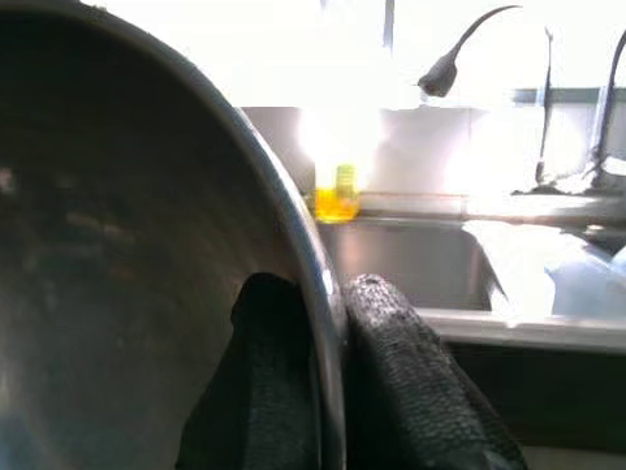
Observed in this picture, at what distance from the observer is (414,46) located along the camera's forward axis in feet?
3.111

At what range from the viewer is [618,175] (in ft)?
2.596

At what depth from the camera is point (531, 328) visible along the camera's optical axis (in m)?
0.404

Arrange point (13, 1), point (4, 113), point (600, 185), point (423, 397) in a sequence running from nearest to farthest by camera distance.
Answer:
point (423, 397) → point (13, 1) → point (4, 113) → point (600, 185)

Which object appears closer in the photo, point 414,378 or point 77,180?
point 414,378

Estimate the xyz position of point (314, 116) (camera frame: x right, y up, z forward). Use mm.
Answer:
(1, 204, 920)

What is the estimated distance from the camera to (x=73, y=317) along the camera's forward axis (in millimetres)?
126

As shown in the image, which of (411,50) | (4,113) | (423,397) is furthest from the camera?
(411,50)

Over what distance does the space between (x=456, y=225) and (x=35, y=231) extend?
0.805m

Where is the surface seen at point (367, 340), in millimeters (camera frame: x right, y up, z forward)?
(8, -15, 76)

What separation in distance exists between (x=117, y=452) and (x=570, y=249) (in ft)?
2.388

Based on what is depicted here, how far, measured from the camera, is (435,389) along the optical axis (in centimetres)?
6.5

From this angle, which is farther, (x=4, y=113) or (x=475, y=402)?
(x=4, y=113)

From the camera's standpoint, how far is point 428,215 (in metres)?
0.937

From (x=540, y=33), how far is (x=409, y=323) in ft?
2.695

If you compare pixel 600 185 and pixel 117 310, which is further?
pixel 600 185

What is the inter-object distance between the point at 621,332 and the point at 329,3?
0.752 meters

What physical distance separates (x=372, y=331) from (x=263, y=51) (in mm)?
969

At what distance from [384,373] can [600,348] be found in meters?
0.382

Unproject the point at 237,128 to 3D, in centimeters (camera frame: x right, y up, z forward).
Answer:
(-1.1, 1.6, 7.8)

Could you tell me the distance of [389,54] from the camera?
951 mm

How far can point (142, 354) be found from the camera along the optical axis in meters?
0.120

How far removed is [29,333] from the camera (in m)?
0.128
